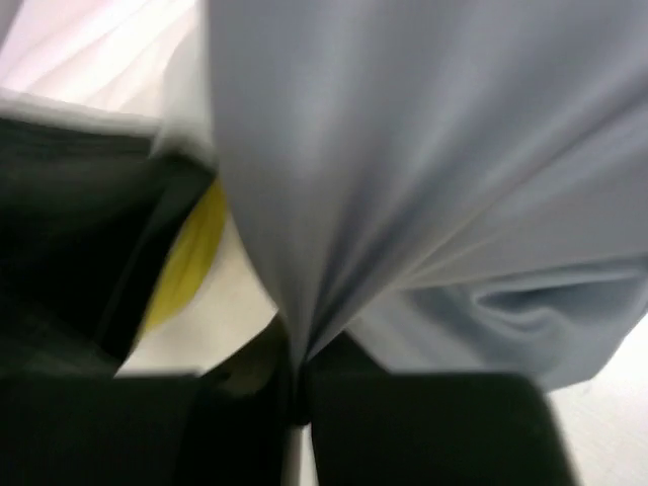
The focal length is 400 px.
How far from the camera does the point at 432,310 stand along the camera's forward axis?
0.26 meters

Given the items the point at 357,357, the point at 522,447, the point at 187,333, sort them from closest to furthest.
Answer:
the point at 522,447 → the point at 357,357 → the point at 187,333

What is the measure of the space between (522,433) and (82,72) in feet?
1.77

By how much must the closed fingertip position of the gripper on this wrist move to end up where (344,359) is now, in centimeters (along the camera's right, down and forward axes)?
(0.9, 0.4, -6.7)

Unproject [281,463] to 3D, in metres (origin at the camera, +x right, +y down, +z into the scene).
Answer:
(-0.007, 0.036, 0.065)

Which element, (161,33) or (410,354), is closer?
(410,354)

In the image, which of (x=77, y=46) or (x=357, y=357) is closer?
(x=357, y=357)

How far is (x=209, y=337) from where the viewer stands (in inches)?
13.62

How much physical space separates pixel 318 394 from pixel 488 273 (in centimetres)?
23.4

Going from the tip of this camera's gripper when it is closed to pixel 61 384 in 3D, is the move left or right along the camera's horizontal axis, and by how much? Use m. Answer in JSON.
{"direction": "left", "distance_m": 0.018}

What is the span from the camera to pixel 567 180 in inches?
9.15

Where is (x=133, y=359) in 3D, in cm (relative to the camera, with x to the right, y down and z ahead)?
(-18.1, 10.7, 37.3)

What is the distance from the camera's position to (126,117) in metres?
0.40

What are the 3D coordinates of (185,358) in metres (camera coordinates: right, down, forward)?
(-0.124, 0.100, 0.352)

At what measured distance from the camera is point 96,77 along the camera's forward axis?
42.7cm

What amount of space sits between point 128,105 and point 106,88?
0.04m

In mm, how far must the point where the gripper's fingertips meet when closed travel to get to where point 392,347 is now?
132

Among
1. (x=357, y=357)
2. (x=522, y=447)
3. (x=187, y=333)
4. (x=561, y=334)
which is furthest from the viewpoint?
(x=187, y=333)

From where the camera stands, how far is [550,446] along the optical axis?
30mm

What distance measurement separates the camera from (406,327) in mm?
260

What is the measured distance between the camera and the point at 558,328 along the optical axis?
0.24 m

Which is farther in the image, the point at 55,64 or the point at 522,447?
the point at 55,64

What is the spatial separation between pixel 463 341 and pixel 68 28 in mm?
537

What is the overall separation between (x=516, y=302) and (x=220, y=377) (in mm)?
217

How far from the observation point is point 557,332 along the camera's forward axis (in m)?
0.24

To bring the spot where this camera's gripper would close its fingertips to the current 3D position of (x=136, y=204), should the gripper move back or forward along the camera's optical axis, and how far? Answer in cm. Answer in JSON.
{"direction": "back", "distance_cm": 4.4}

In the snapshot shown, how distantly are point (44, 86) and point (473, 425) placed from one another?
0.58 meters
